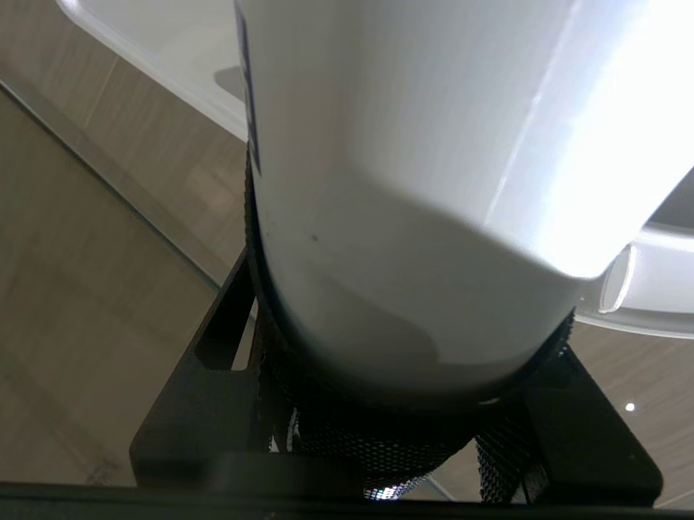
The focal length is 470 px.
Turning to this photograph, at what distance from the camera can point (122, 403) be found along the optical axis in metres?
0.903

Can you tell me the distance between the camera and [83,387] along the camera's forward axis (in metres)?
0.916

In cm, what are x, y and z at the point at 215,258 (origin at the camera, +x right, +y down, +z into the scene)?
(-20.5, -0.2, 71.2)

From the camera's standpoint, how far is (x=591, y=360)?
0.618 meters

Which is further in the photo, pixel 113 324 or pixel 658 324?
pixel 113 324

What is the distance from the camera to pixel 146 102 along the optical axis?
0.644 meters

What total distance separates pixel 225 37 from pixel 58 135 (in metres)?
0.562

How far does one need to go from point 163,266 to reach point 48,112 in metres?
0.288

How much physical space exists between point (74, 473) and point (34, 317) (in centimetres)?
40.0

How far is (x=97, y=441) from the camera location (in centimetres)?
96.3

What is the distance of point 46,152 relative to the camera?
28.57 inches

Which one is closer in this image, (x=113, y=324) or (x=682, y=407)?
(x=682, y=407)

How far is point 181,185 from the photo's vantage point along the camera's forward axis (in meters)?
0.679

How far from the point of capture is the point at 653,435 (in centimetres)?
63.7

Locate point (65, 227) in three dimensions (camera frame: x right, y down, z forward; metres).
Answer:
(-0.487, -0.057, 0.776)

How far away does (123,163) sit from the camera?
2.247 feet

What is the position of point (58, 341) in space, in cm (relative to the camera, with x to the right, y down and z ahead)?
(-57.1, 16.2, 88.5)

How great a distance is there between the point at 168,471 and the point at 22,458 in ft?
4.284

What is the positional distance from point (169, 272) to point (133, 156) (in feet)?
0.638

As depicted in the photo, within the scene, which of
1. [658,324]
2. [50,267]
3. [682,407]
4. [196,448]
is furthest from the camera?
[50,267]

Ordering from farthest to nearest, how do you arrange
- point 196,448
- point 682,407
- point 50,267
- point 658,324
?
point 50,267, point 682,407, point 658,324, point 196,448

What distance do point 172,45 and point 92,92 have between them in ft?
1.568

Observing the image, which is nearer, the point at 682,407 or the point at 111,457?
the point at 682,407
